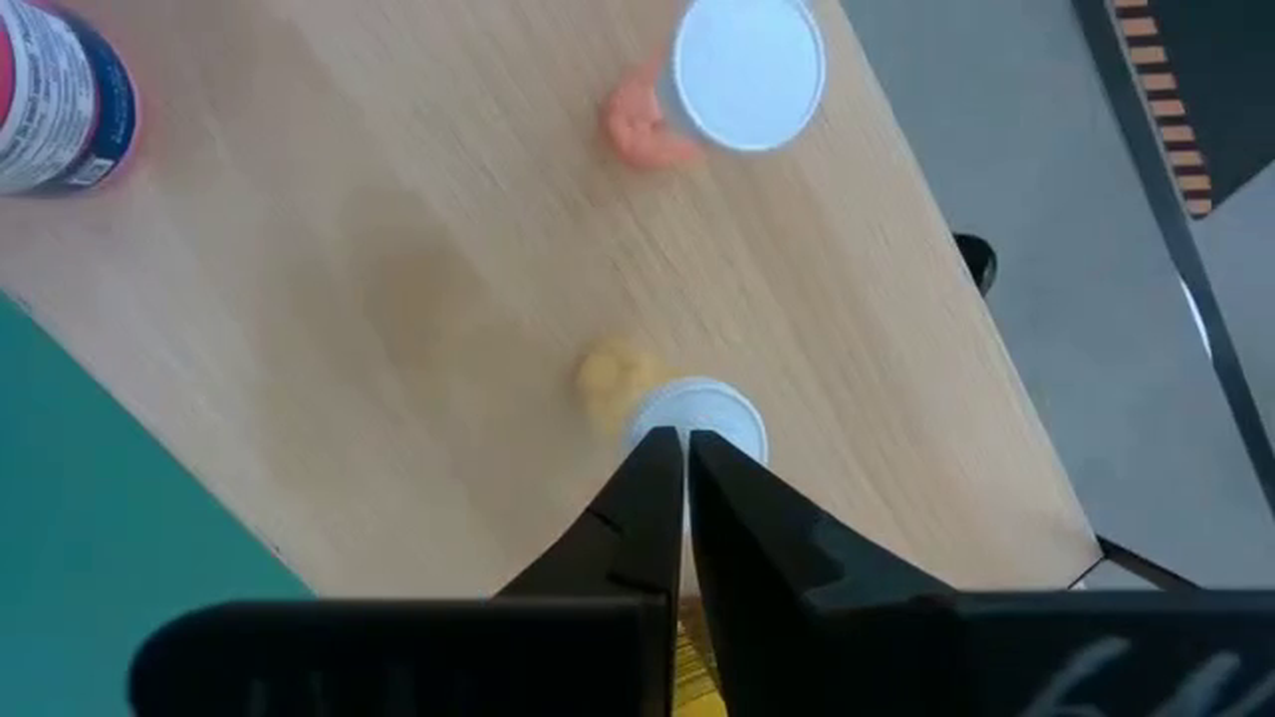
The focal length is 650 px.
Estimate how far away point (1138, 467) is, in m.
1.55
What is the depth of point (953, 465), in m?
0.20
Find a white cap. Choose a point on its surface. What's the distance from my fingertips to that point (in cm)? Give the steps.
Where the fingertips would meet: at (696, 467), depth ~ 10.9 cm
White cap: at (742, 80), depth ~ 10.0 cm
Ahead = object depth - fingertip depth = 10.0 - 10.9 = -0.9 cm
Right of the fingertips ~ 0.6 cm
Down from the fingertips ~ -6.1 cm
Straight-line distance = sqrt(ahead**2 + right**2 + down**2) = sqrt((-0.9)**2 + 0.6**2 + (-6.1)**2) = 6.2 cm
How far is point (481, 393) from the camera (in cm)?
16.0
